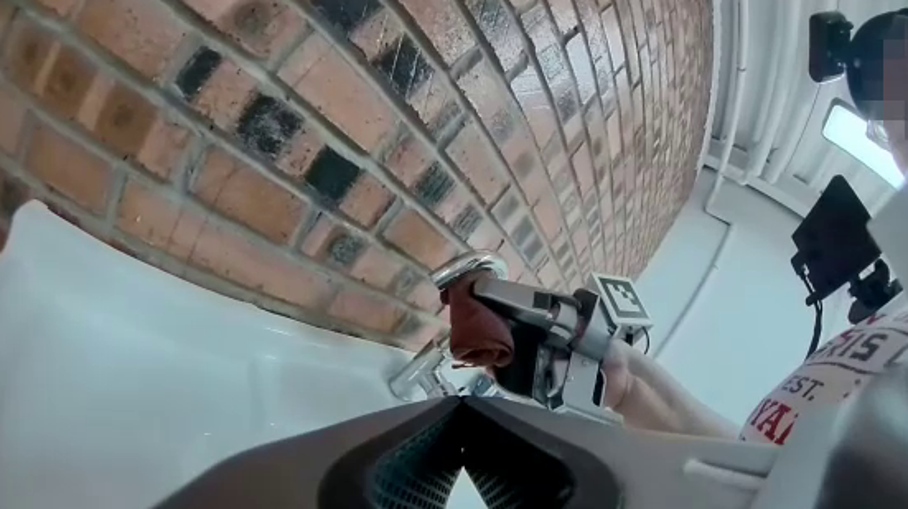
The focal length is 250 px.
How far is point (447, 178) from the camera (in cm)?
28.9
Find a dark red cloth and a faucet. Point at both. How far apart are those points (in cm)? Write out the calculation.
Dark red cloth: at (482, 341), depth ≈ 21.7 cm
Faucet: at (419, 374), depth ≈ 36.5 cm
Gap across the image ≈ 11.9 cm
Depth gap = 36.5 - 21.7 = 14.8 cm
Distance = √(gap across the image² + depth gap²) = √(11.9² + 14.8²) = 19.0 cm
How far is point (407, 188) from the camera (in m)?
0.268
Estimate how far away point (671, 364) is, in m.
1.123
